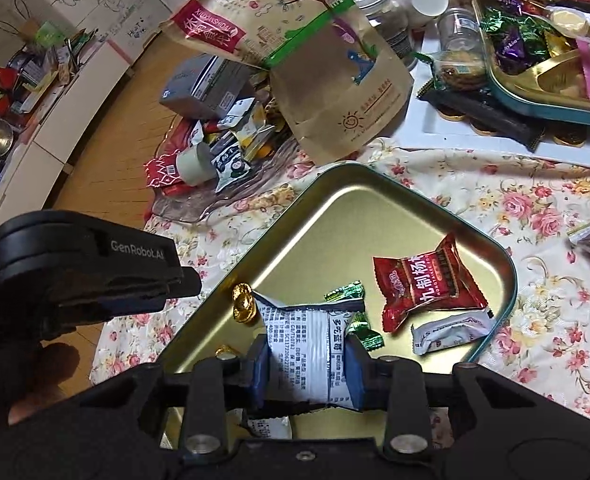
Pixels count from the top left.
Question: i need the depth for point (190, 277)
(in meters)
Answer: Approximately 0.17m.

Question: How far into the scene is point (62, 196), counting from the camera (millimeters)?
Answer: That's 1501mm.

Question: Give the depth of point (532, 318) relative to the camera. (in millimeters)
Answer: Roughly 215mm from the viewpoint.

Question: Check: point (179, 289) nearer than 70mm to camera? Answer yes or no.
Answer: No.

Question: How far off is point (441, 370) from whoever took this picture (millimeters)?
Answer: 230mm.

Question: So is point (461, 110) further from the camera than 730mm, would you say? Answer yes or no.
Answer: No.

